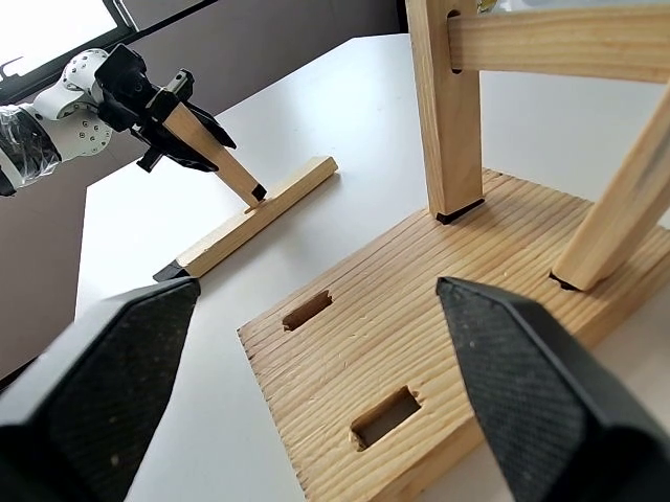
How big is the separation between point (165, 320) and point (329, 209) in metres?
0.27

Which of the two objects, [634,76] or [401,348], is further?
[401,348]

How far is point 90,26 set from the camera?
103.1 cm

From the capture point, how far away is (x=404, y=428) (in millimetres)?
149

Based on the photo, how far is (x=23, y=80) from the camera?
0.98 meters

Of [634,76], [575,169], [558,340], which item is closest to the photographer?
[558,340]

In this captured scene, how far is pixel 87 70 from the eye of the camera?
0.32 meters

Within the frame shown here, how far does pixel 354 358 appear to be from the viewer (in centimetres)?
18.1

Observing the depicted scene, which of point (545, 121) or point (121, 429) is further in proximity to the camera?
point (545, 121)

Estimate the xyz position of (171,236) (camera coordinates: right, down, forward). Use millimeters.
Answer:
(-203, -41, 411)

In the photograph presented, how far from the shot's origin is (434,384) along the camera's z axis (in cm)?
15.8

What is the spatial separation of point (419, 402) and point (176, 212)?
42.2 centimetres

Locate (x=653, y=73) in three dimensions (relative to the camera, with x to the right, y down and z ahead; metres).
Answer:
(0.117, -0.071, 0.111)

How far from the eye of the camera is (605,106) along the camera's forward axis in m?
0.30

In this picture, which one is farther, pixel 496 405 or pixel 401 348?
pixel 401 348

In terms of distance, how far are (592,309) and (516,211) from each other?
83mm

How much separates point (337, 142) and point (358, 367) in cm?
34.1

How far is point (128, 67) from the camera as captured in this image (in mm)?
283

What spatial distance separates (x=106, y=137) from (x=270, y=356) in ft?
1.10

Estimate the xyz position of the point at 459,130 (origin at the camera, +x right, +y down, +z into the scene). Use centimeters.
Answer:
(8.1, -8.7, 19.9)

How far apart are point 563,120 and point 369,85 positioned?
0.33 metres

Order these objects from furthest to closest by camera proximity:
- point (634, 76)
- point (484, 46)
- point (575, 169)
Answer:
point (575, 169) → point (484, 46) → point (634, 76)

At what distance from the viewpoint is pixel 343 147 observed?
0.42m
